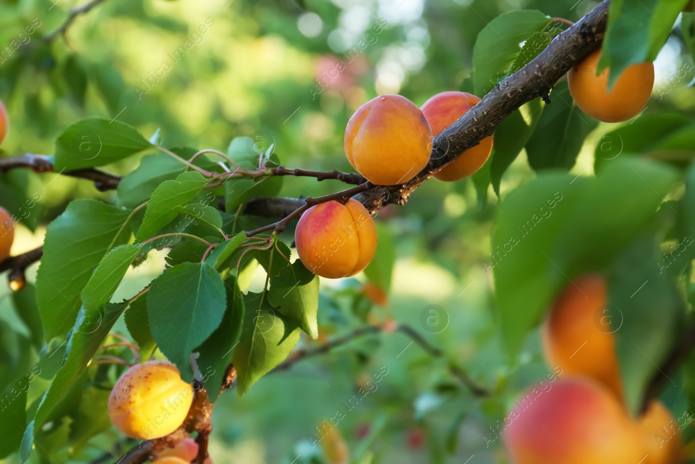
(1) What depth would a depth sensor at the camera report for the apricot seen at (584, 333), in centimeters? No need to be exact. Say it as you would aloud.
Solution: Twenty-six centimetres.
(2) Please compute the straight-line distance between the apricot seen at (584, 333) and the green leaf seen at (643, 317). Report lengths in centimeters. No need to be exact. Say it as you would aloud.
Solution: Two centimetres.
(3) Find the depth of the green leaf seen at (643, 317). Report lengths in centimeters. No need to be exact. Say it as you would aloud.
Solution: Twenty-four centimetres.
